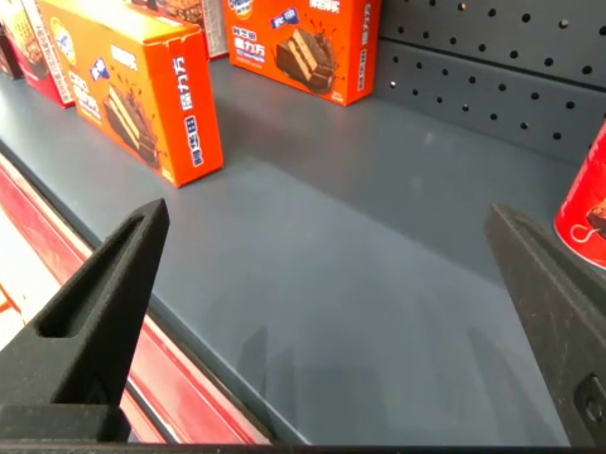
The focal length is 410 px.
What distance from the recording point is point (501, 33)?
13.32 inches

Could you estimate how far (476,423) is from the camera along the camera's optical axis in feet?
0.593

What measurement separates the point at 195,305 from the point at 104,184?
0.149 m

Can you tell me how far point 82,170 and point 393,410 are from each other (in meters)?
0.290

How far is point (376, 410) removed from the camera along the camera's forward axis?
184mm

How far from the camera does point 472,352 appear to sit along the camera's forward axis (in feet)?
0.672

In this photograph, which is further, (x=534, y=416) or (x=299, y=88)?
(x=299, y=88)

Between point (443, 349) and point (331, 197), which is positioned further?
point (331, 197)

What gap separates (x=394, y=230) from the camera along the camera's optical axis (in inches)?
10.53

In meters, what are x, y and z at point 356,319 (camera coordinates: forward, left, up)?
(0.219, -0.028, -0.049)

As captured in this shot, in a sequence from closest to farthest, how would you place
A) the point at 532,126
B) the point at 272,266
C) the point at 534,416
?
the point at 534,416 → the point at 272,266 → the point at 532,126

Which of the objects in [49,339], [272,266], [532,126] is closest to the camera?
[49,339]

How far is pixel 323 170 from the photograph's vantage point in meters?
0.317

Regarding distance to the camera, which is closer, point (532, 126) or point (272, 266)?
point (272, 266)

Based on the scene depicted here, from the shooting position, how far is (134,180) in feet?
1.037

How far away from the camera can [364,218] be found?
0.903ft

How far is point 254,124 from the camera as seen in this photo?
380mm

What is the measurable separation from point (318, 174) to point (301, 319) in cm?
13.1

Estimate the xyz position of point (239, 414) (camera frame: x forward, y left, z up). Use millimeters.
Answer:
(183, 28, -83)

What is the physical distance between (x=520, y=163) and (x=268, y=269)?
0.214 meters

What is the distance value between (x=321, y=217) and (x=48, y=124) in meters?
0.289

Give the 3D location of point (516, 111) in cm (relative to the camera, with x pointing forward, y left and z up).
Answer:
(35.9, -18.7, 10.1)

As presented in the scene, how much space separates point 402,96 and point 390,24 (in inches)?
2.76
